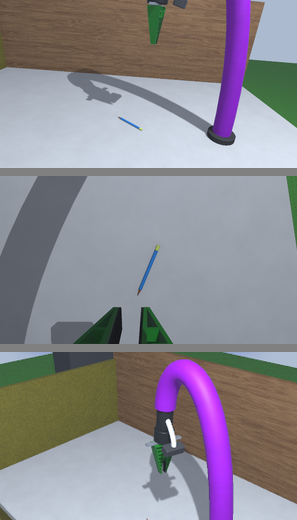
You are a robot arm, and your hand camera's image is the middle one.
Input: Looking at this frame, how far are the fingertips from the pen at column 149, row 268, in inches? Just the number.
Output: 11.3
